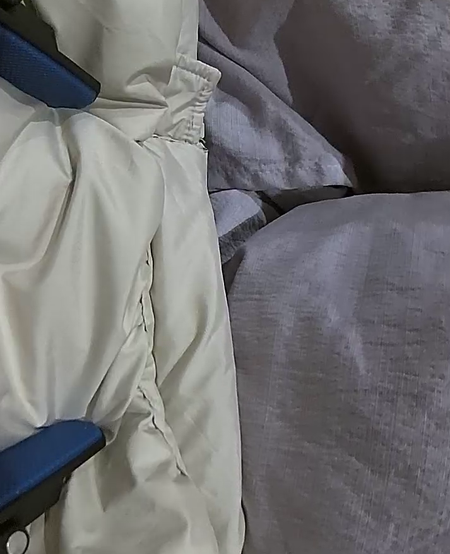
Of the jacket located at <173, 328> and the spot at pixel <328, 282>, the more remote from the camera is the spot at pixel <328, 282>.
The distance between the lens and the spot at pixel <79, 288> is 0.098 metres.
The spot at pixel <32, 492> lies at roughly 0.070 metres from the camera.
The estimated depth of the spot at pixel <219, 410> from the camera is 0.120 metres.
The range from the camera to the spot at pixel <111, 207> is 0.101 metres.
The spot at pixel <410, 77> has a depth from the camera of 0.151 metres.
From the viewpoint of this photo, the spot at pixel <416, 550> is 0.098 metres away.
